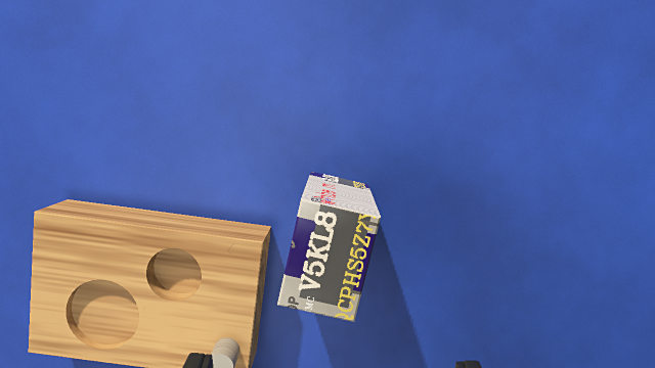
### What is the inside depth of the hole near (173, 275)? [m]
0.01

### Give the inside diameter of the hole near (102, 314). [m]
0.04

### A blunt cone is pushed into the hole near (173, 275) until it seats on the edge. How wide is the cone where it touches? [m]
0.03

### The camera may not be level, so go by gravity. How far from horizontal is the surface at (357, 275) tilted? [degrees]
1

